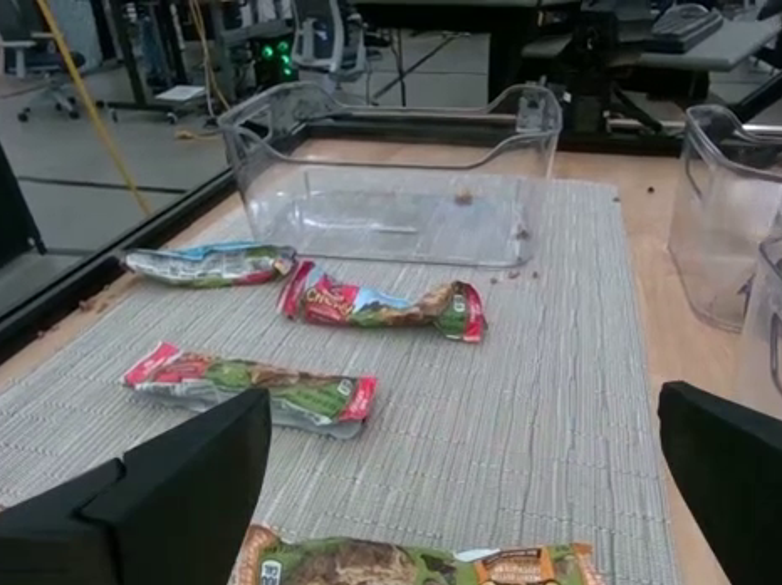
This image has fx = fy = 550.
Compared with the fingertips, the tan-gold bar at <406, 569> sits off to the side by 12 millimeters to the left.
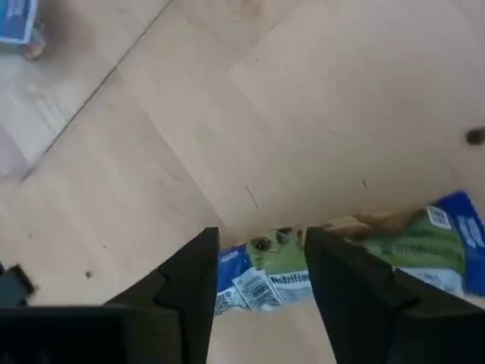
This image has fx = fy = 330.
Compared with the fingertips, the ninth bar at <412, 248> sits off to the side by 52 millimeters to the right.
